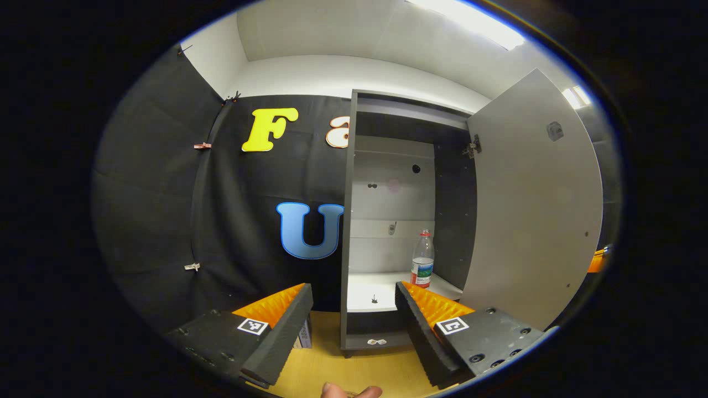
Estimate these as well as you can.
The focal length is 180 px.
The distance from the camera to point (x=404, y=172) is 0.674 m.
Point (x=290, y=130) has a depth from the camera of 0.827 m.
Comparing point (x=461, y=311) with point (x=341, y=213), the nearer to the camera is point (x=461, y=311).
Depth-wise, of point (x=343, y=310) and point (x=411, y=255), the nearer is point (x=343, y=310).
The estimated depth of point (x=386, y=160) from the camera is 0.674 m.
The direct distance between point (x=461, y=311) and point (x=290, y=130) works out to 0.990 m.
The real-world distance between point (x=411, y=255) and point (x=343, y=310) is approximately 0.402 m.
